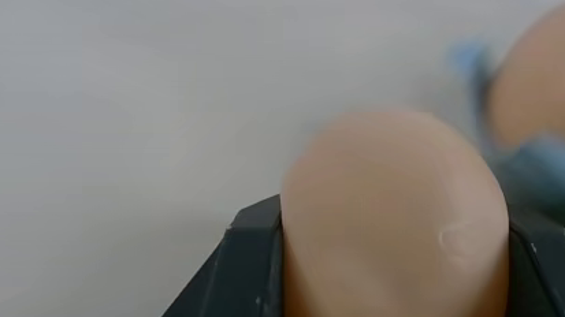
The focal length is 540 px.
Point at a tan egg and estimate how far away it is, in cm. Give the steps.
Position in the image: (394, 217)
Endpoints: (284, 265), (507, 258)
Size in the image = √((507 - 284)² + (265 - 258)²) = 223 px
Real size ≈ 3.2 cm
Distance = focal length · real size / size in the image = 540 · 3.2 / 223 = 7.7 cm
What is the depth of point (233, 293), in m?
0.07
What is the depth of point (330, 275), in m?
0.07
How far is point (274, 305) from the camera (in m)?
0.07
